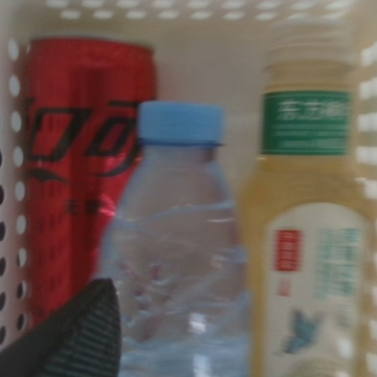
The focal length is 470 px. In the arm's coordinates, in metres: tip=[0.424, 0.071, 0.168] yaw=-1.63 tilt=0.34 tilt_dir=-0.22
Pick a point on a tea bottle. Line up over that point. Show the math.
Tea bottle: at (308, 230)
Where the gripper would land: (250, 258)
Gap right in the picture ~ 0.024 m
Gap up in the picture ~ 0.010 m
Picture right, in the arm's axes = (cos(yaw), sin(yaw)) = (cos(-1.63), sin(-1.63)) = (-0.059, -0.998)
Picture up, in the arm's axes = (-sin(yaw), cos(yaw)) = (0.998, -0.059)
Move = gap right * picture right + gap up * picture up = 0.024 * (-0.059, -0.998) + 0.010 * (0.998, -0.059) = (0.009, -0.025) m
Goal = tip + move = (0.424, 0.071) + (0.009, -0.025) = (0.433, 0.046) m
Length of the move = sqrt(0.009**2 + (-0.025)**2) = 0.027 m
Lined up already (within 0.02 m)? 0.027 >= 0.02, so no
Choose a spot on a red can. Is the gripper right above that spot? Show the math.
Red can: at (87, 147)
Where the gripper would land: (250, 258)
Gap right in the picture ~ -0.069 m
Gap up in the picture ~ 0.049 m
Picture right, in the arm's axes = (cos(yaw), sin(yaw)) = (cos(-1.63), sin(-1.63)) = (-0.059, -0.998)
Picture up, in the arm's axes = (-sin(yaw), cos(yaw)) = (0.998, -0.059)
Move = gap right * picture right + gap up * picture up = -0.069 * (-0.059, -0.998) + 0.049 * (0.998, -0.059) = (0.053, 0.066) m
Goal = tip + move = (0.424, 0.071) + (0.053, 0.066) = (0.477, 0.137) m
Length of the move = sqrt(0.053**2 + 0.066**2) = 0.085 m
Lined up (within 0.02 m)? 0.085 >= 0.02, so no
